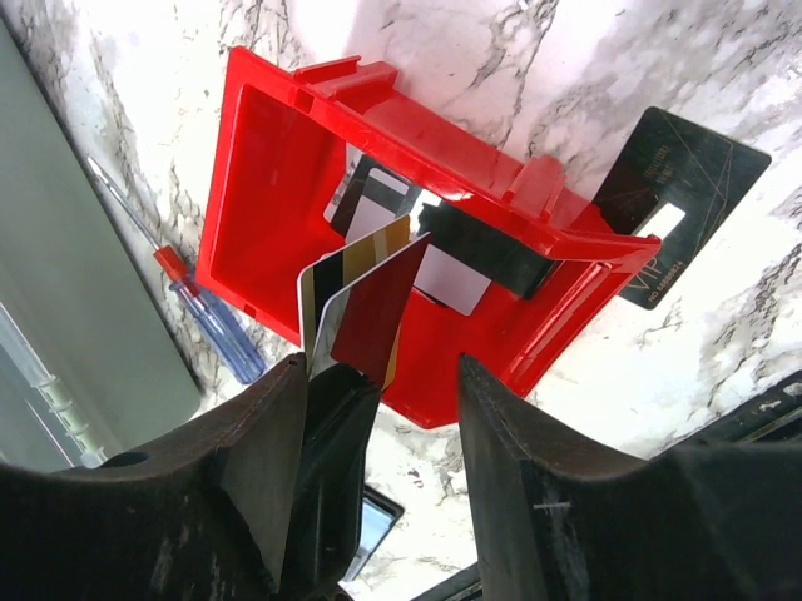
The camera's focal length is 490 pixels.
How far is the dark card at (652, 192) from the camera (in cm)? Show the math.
Real size ~ 5.5 cm
Edge pixels: (616, 163), (710, 238)
Apparent size = sqrt((710 - 616)**2 + (238 - 163)**2) = 120 px
Depth = focal length * real size / apparent size = 490 * 5.5 / 120 = 22.5 cm
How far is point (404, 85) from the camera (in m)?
0.240
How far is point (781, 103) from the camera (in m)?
0.188
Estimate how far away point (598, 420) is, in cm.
29.5
